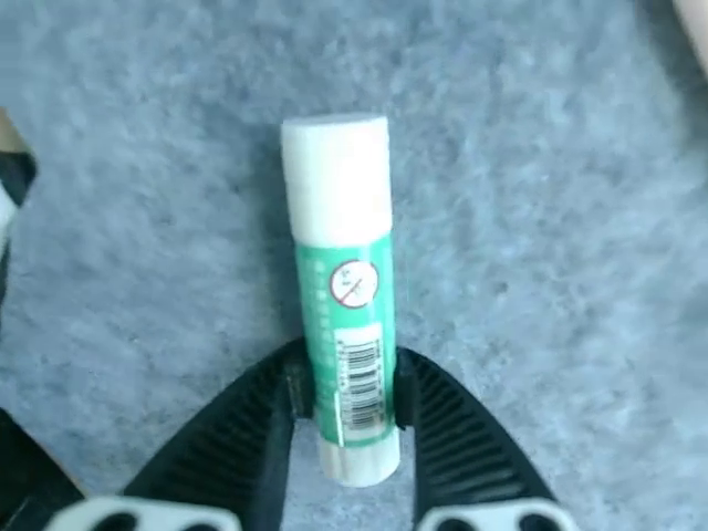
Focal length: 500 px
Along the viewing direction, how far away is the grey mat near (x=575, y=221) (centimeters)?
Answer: 11 centimeters
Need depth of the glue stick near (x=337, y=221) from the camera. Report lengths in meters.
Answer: 0.09 meters
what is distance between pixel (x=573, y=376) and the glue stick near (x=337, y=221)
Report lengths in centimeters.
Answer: 7 centimeters
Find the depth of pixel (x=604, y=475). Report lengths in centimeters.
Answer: 13 centimeters
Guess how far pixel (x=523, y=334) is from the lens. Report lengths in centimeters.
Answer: 12 centimeters
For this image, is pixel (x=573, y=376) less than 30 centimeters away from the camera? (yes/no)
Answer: yes
